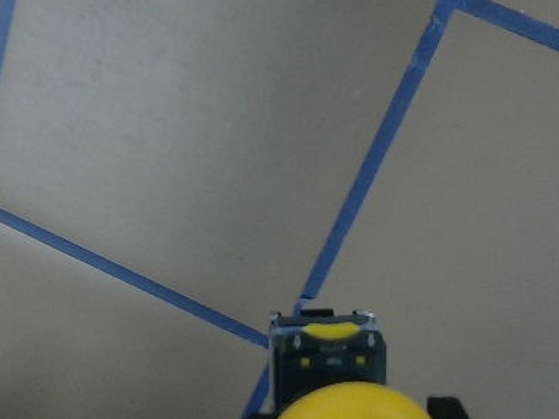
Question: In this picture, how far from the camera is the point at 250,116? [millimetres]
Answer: 383

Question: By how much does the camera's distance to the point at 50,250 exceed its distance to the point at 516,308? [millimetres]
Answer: 73

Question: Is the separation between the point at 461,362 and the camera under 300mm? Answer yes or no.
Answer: No.

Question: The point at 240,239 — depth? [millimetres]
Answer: 413

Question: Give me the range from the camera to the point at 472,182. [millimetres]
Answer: 362

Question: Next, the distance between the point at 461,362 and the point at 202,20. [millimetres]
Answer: 254

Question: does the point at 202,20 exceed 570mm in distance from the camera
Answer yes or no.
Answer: No.

